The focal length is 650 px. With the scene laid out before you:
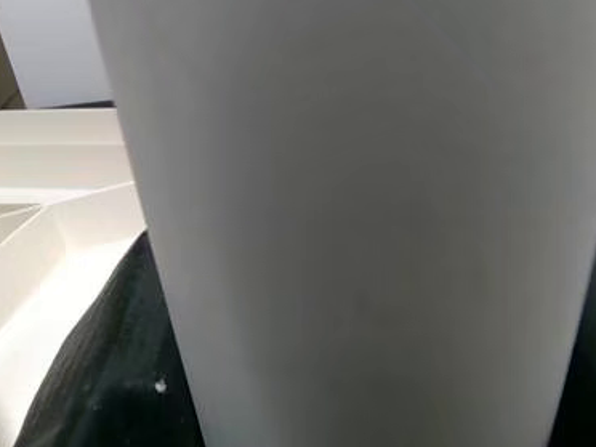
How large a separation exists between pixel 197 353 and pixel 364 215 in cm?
2.0

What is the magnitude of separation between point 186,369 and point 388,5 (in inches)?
1.53

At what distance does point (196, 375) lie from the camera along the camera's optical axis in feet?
0.207

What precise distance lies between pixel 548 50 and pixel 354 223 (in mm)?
22

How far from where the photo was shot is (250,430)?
6.3cm

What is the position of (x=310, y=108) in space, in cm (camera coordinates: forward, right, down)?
(5.3, 0.1, -1.0)

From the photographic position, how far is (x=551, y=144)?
0.056m

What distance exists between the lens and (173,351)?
0.064 meters

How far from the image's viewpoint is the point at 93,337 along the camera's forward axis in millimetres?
65

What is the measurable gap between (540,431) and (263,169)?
0.035 meters

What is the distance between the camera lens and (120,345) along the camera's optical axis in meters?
0.063

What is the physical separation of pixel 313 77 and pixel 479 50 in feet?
0.044

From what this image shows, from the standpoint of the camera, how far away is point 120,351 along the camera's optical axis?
0.206 feet

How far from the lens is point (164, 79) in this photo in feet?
0.183

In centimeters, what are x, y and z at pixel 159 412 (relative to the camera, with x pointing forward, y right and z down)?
(6.2, -1.3, 1.7)

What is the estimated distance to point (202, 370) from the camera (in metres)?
0.062

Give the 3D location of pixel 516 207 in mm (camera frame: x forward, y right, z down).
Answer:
(59, 20, -2)
